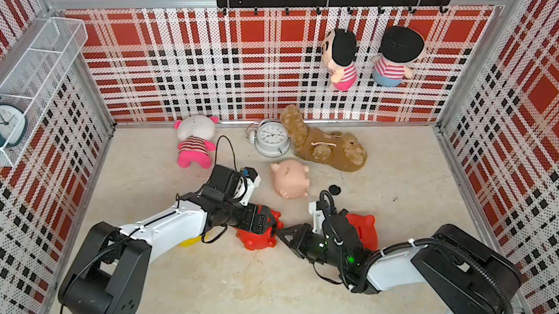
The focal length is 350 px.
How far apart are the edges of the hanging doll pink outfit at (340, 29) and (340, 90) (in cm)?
16.6
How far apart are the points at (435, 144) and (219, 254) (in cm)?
81.0
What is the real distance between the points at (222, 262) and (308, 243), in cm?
25.0
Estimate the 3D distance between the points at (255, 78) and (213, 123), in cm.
20.2
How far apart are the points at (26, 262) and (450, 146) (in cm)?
131.4
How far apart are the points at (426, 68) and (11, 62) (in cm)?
112.2
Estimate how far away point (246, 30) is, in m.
1.00
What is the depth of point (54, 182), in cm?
96.2
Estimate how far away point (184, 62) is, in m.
1.10
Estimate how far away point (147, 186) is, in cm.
107.2
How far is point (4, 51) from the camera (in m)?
0.78
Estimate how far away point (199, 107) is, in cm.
125.5
